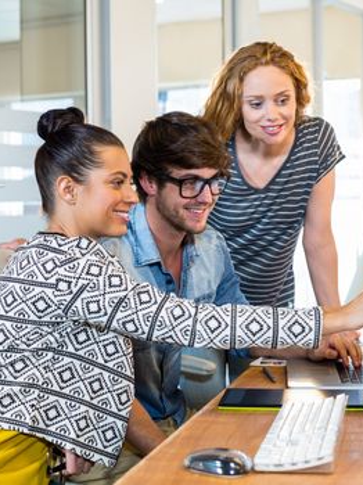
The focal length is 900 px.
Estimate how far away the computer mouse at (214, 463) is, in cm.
108.1
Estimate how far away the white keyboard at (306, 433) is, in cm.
116.0
